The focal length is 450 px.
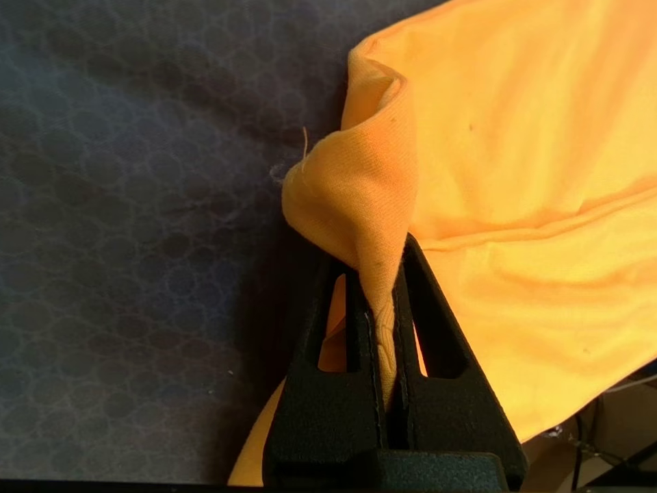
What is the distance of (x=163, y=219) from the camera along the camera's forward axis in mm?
106

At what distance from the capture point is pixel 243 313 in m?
0.123

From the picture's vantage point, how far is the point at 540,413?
192mm

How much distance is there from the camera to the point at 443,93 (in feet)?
0.461

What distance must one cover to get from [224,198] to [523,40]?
0.117 metres

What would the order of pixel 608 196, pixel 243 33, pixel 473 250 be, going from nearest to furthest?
1. pixel 243 33
2. pixel 473 250
3. pixel 608 196

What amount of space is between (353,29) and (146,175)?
7.4 cm

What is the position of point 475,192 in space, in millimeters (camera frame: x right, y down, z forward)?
(50, -19, 152)

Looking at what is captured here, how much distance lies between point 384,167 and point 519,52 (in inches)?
3.58

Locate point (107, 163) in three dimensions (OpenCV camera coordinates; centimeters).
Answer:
(-4.9, -1.8, 9.9)

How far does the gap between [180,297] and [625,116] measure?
192mm

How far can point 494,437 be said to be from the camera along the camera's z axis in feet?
0.238

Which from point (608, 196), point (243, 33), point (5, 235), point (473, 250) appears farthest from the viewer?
point (608, 196)

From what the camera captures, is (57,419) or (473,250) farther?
(473,250)

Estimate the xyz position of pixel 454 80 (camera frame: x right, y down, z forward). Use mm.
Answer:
(40, -53, 142)

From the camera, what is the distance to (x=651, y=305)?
8.81 inches

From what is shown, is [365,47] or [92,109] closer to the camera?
[92,109]

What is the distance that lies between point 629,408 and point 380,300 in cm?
133.0

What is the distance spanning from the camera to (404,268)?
0.110 m

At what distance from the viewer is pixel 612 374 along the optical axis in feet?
0.711

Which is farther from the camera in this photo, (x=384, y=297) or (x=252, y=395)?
(x=252, y=395)

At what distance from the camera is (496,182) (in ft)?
0.514
